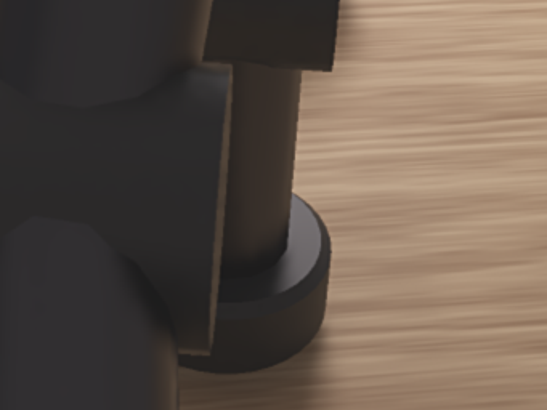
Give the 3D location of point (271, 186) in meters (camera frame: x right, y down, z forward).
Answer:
(-0.001, -0.006, 0.644)

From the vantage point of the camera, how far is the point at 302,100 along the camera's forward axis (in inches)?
31.28

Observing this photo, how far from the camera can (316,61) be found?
596 millimetres

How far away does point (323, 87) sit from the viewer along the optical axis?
0.801 m

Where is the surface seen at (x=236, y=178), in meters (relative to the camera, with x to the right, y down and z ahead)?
(-0.012, -0.009, 0.635)

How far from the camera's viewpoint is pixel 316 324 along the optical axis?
688 millimetres

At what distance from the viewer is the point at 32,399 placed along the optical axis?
12.96 inches

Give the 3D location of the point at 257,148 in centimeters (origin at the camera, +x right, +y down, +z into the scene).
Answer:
(-0.5, -1.8, 62.8)

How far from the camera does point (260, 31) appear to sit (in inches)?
23.05

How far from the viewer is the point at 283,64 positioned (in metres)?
0.603

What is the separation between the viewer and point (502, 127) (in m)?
0.789

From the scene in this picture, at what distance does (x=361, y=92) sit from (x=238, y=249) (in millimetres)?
163

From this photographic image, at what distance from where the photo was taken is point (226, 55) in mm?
596
